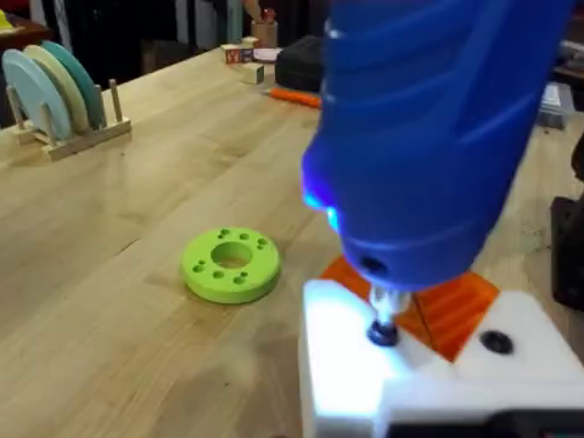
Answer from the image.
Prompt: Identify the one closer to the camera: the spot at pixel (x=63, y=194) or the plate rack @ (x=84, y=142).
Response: The spot at pixel (x=63, y=194)

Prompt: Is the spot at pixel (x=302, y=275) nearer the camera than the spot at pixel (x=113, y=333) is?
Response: Nope

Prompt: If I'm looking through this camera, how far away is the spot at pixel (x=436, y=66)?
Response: Approximately 9.4 cm

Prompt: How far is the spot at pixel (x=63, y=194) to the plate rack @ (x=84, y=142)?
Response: Approximately 11.2 cm

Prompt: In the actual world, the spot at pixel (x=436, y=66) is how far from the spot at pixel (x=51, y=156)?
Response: Approximately 56.5 cm

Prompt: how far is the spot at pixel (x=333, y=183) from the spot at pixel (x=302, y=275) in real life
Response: Approximately 30.4 cm

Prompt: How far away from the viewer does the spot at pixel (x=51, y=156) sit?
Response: Approximately 55.0 cm

